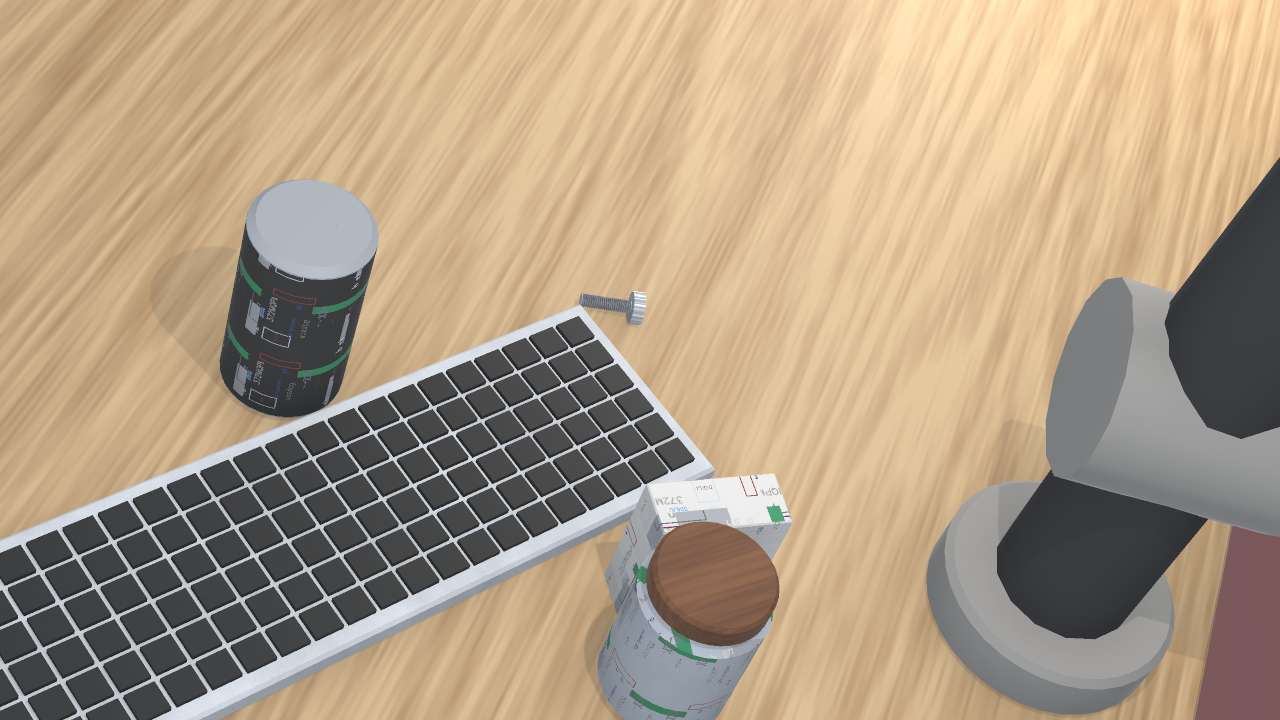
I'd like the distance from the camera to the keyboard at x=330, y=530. 106 cm
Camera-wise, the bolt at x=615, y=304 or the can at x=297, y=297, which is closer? the can
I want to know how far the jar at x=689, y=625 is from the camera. 98 cm
